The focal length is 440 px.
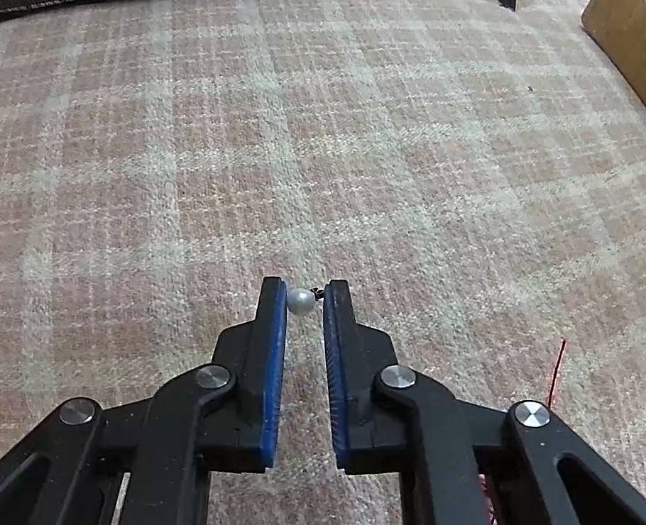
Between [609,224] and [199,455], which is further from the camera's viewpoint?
[609,224]

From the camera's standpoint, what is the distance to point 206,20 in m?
0.198

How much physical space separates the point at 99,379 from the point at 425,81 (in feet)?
0.636

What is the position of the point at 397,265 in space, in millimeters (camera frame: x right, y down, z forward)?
(27, 2, 159)

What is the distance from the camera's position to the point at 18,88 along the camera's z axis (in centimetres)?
16.1

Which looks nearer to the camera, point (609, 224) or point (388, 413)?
point (388, 413)

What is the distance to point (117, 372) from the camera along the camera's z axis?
127 millimetres

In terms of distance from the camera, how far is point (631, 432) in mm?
142

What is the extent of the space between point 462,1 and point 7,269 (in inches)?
11.78

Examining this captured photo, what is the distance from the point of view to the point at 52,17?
184mm

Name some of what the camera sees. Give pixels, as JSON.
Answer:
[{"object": "small pearl bead", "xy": [300, 301]}]

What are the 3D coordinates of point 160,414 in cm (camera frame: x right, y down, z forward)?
(-2.8, 2.9, 7.2)

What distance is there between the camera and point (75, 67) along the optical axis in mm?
171

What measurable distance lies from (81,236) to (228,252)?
0.055m

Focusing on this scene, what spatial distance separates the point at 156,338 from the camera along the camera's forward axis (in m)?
0.134

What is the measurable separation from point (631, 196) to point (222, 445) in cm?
23.1

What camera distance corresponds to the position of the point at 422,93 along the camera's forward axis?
0.647 ft

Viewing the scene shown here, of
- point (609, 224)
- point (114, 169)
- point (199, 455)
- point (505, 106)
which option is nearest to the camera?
point (199, 455)
